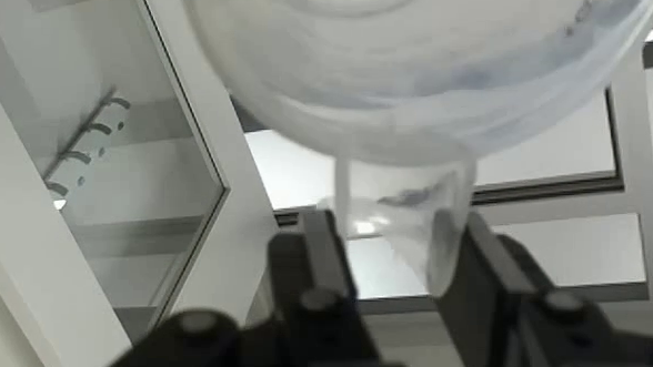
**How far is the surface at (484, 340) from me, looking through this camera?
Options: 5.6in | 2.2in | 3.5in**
5.6in

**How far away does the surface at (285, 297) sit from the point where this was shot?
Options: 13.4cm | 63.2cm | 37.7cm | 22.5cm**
13.4cm

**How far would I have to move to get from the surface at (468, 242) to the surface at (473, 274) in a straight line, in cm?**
1.0cm.

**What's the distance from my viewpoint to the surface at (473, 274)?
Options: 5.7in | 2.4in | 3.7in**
5.7in

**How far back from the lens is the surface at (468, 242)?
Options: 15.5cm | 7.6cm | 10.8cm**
15.5cm

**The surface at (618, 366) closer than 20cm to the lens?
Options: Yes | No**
Yes

